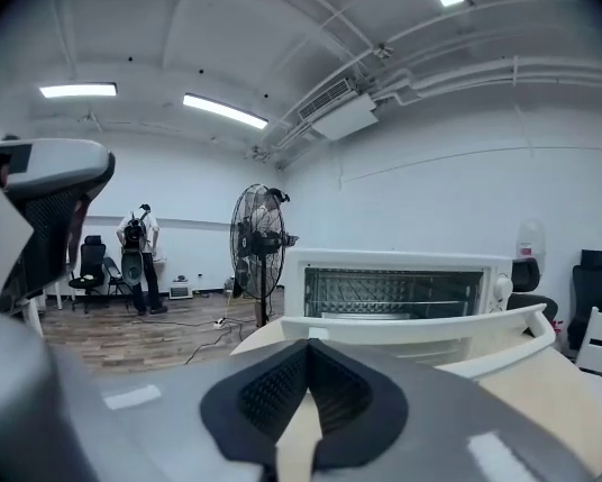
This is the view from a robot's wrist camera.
Tell me: the point at (389, 211) or the point at (265, 318), which is nearer the camera? Answer in a sentence. Answer: It's the point at (265, 318).
What is the distance between the camera and the point at (187, 115) (centimeters)? Tell me briefly. Answer: Somewhere near 232 cm.
What's the depth to the point at (357, 203) (centimeters)? Tell me briefly. Answer: About 251 cm from the camera.
What depth does the camera see the point at (331, 197) at (centimeters)? Answer in a sentence. Answer: I'd estimate 294 cm.
Find the difference in distance from the camera, the point at (313, 133) versus the point at (363, 125). Report lengths in centimeters. Tell me briefly. Answer: Around 80 cm deeper.
